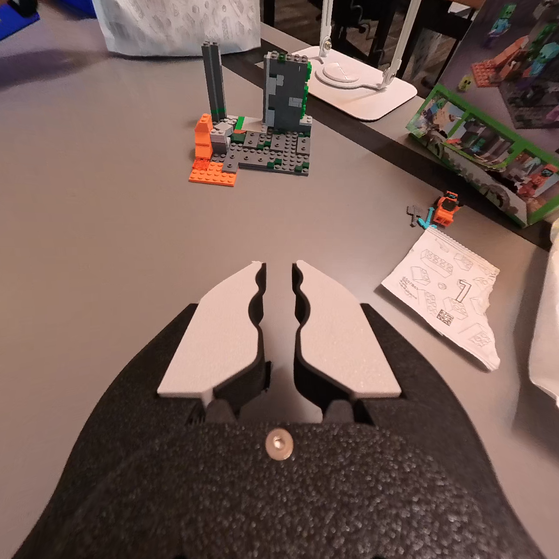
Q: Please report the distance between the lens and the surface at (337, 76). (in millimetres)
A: I'd say 378 mm.
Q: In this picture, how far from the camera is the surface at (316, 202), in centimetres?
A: Its depth is about 25.2 cm.
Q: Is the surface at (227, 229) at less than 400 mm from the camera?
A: yes
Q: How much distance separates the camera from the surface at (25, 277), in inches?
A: The depth is 7.4 in.
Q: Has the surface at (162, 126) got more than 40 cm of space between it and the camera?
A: no
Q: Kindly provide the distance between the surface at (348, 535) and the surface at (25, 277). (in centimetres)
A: Somewhere around 26.4 cm.
